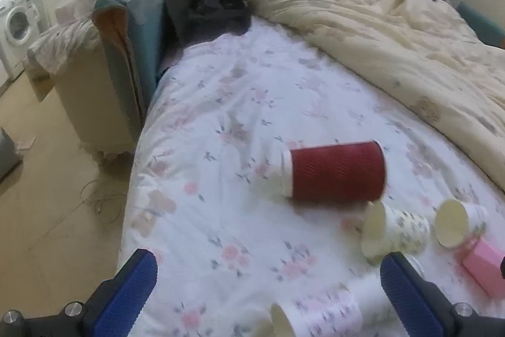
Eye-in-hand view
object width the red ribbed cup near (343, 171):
7cm
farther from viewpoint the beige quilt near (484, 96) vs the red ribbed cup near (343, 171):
The beige quilt
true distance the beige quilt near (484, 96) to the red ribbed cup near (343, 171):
54cm
